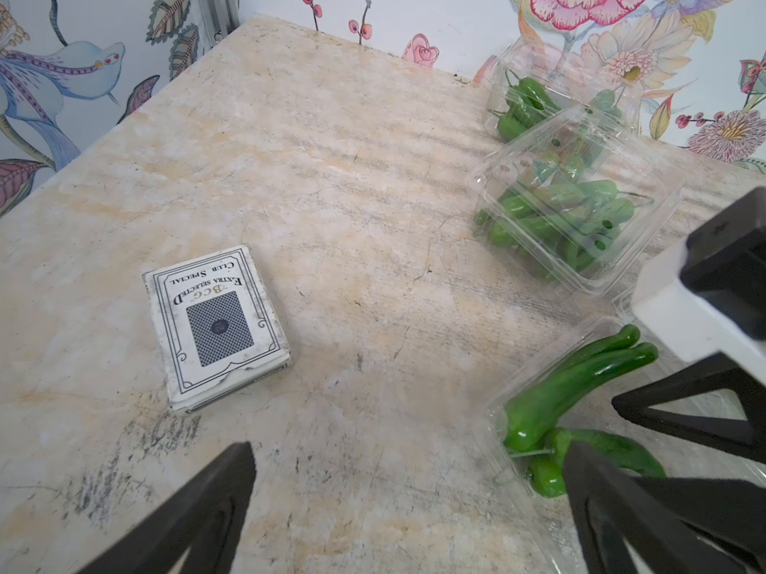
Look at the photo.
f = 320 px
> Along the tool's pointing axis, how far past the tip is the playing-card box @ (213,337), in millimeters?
95
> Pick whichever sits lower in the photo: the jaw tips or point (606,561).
point (606,561)
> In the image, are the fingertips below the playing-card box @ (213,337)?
yes
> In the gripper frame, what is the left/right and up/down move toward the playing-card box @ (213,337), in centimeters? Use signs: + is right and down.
[-11.7, 2.8]
